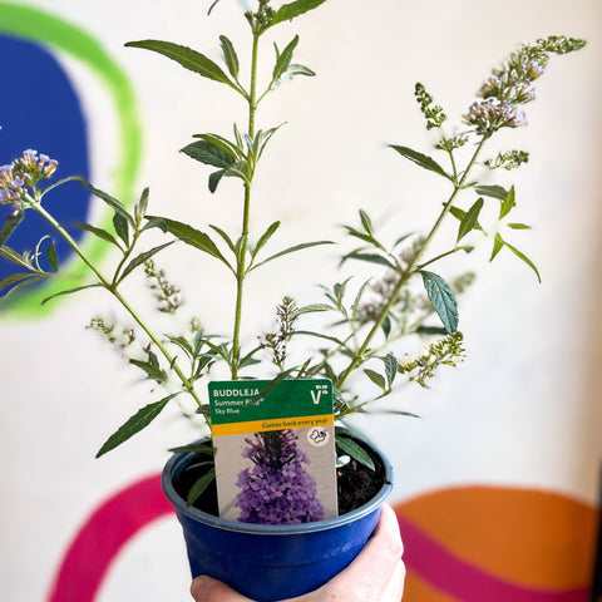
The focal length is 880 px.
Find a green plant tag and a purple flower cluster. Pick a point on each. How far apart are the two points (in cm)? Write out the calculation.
Green plant tag: pixel (274, 450), depth: about 55.3 cm
Purple flower cluster: pixel (514, 85), depth: about 52.2 cm
Gap across the image: about 26.3 cm
Depth gap = 55.3 - 52.2 = 3.1 cm
Distance = sqrt(gap across the image^2 + depth gap^2) = sqrt(26.3^2 + 3.1^2) = 26.5 cm
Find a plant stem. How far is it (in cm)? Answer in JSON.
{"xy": [245, 222], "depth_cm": 54.5}
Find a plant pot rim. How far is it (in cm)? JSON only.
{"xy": [270, 529], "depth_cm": 52.5}
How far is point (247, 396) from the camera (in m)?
0.542
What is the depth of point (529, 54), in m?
0.513
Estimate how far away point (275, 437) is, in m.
0.552
